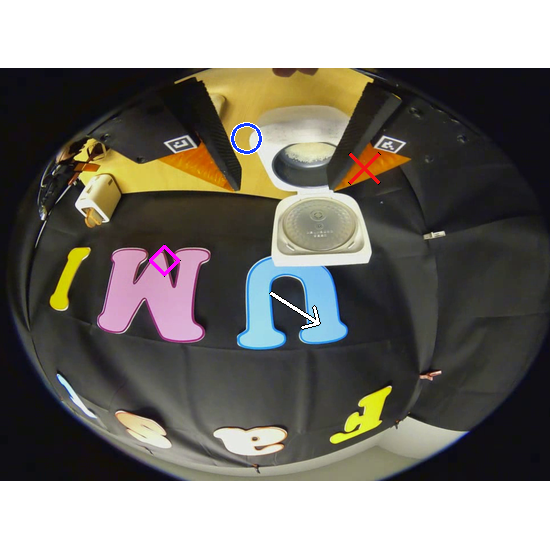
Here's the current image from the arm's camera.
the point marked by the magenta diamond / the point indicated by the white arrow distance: 510 mm
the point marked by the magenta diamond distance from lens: 478 mm
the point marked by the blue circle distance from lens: 416 mm
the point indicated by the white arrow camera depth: 516 mm
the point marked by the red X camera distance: 97 mm
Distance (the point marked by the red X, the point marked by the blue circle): 527 mm
